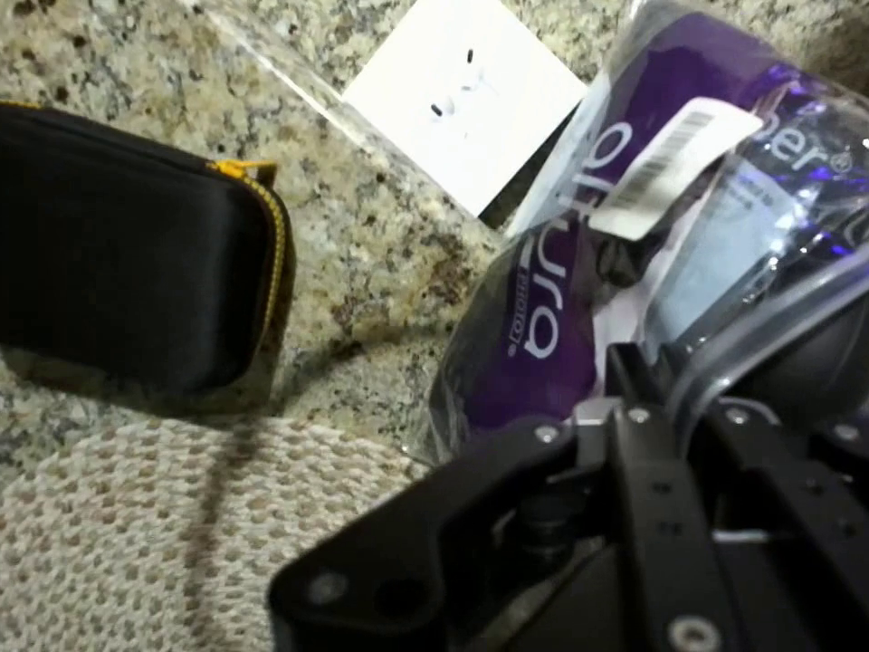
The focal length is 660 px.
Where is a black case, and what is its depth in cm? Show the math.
Location: (121, 234)
Edges: (75, 362), (131, 135)
Size in the image = √((131 - 75)² + (362 - 135)²) = 234 px
Physical size ≈ 9.5 cm
Distance from the camera = focal length · physical size / size in the image = 660 · 9.5 / 234 = 26.8 cm
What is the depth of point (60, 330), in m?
0.269
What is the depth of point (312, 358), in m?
0.330
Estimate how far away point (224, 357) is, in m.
0.279
